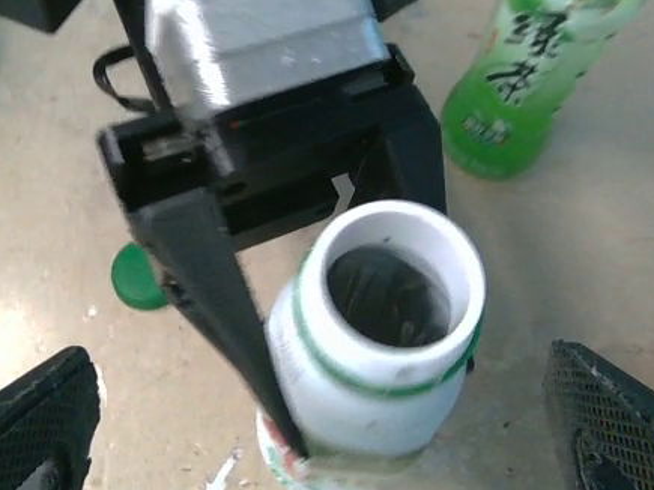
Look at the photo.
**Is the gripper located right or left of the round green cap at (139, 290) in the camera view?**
right

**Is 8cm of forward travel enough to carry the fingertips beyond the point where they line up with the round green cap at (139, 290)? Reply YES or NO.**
NO.

